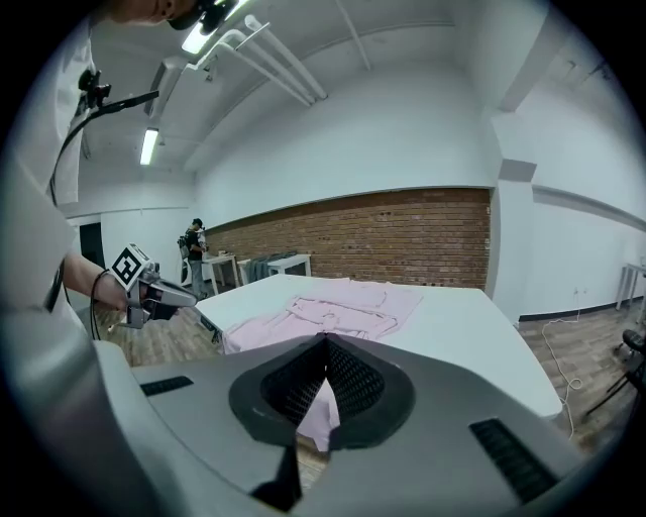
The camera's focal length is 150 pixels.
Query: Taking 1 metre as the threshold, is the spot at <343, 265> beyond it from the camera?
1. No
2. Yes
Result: 2.
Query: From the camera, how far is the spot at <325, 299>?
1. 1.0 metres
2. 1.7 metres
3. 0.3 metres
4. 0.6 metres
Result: 4.
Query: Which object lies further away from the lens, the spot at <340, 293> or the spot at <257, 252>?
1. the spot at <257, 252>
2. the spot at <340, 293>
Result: 1.
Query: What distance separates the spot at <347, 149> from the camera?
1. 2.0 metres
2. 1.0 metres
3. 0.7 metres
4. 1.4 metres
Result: 4.
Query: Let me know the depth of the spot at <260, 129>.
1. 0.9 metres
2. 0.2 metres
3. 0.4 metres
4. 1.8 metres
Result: 4.
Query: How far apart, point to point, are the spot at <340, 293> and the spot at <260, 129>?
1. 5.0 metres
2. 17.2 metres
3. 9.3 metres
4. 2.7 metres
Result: 4.
